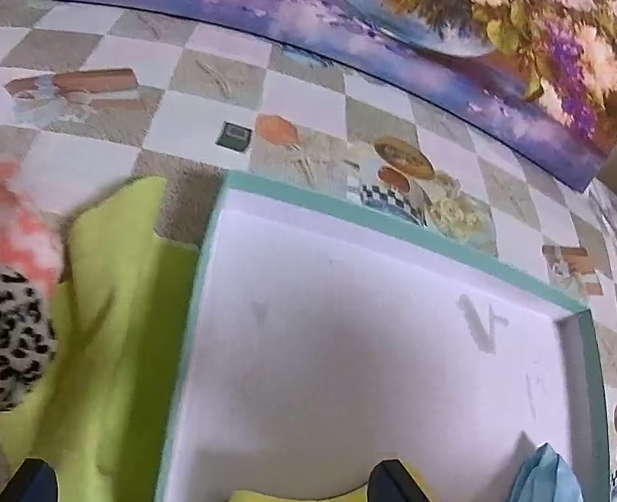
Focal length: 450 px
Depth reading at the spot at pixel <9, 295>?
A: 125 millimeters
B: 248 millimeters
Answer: A
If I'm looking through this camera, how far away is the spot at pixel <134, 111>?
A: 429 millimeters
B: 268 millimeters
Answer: B
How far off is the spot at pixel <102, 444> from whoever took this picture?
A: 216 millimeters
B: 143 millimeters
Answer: B
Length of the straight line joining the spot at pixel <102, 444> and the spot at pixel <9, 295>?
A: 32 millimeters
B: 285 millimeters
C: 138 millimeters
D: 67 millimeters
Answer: D
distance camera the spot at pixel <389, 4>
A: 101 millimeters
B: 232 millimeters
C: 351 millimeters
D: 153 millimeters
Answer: C
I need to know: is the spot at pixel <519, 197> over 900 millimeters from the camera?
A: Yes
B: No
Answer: B
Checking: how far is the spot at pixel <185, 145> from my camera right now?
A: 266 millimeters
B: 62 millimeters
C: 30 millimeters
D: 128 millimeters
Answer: A
